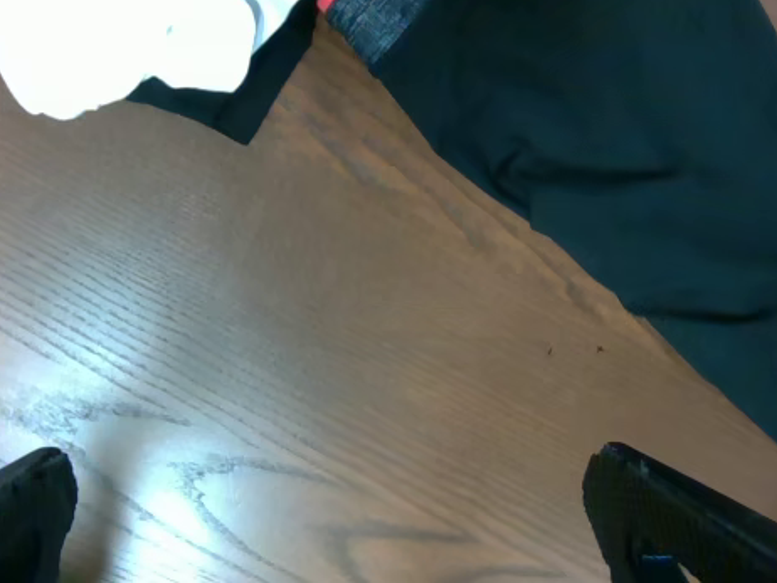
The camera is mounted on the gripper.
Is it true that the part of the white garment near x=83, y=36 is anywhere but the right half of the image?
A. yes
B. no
A.
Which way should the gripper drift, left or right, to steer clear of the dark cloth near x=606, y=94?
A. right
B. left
B.
